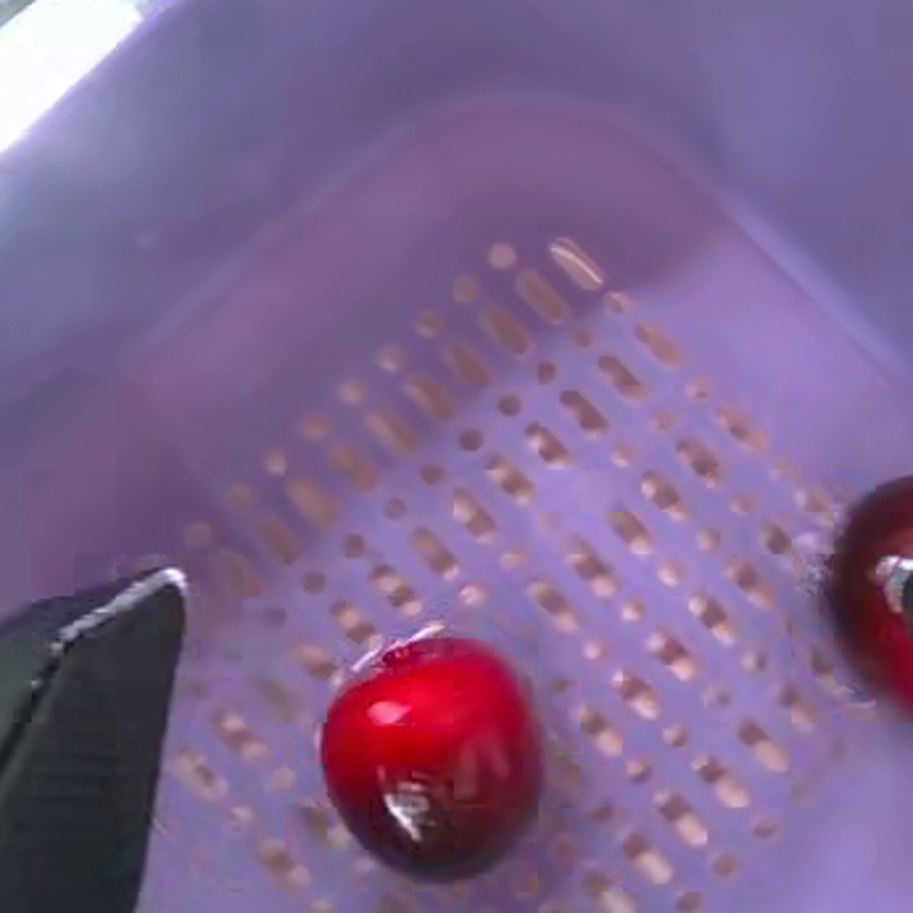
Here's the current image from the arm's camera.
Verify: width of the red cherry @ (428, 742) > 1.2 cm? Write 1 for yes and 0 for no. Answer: 1
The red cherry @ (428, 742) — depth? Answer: 0.134 m
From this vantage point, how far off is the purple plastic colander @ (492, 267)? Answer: 0.155 m
